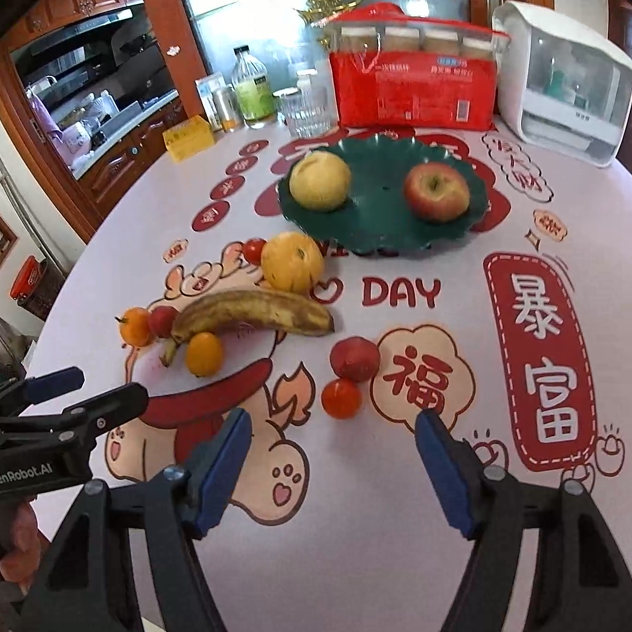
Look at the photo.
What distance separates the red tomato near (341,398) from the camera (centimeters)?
In this image, the depth of the red tomato near (341,398) is roughly 19.2 centimeters.
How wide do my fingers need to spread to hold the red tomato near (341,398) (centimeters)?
Edge to edge, the red tomato near (341,398) spans 2.7 centimeters.
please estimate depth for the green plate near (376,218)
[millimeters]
The depth of the green plate near (376,218) is 295 millimeters.
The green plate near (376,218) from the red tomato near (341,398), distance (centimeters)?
Straight-line distance, the green plate near (376,218) to the red tomato near (341,398): 19.8 centimeters.
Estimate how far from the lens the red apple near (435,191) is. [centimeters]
The camera is separated from the red apple near (435,191) by 24.6 centimeters.
